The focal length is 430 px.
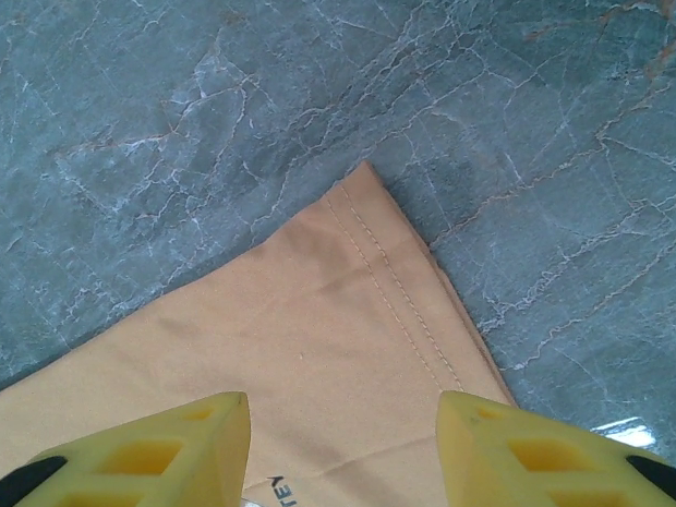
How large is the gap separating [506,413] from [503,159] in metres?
0.081

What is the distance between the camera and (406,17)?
0.131 metres

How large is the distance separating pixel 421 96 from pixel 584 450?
105 mm

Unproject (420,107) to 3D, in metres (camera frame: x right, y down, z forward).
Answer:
(0.026, -0.046, 0.133)

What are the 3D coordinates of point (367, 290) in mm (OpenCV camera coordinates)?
(10, 12, 143)

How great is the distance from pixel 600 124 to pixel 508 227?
39 millimetres

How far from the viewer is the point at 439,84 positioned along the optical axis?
131 millimetres

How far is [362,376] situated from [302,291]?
36 millimetres

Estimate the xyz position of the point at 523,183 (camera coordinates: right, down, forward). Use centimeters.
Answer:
(5.7, -2.2, 13.1)

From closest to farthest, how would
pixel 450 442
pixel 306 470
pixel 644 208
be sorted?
pixel 450 442
pixel 644 208
pixel 306 470

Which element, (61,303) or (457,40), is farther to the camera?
(61,303)

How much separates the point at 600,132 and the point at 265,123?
0.104 meters

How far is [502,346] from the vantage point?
0.454 feet

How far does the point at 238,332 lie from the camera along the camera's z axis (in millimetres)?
156

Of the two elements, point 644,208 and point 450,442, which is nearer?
point 450,442

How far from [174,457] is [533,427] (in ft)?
0.193

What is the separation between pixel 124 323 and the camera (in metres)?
0.165

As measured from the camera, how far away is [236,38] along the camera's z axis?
0.142m

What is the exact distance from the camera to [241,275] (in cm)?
15.3

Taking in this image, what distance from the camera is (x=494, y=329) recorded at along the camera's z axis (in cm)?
13.8

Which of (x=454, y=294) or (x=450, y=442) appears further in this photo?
(x=454, y=294)

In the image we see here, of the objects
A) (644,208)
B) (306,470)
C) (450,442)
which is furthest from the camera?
(306,470)

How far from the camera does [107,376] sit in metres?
0.170
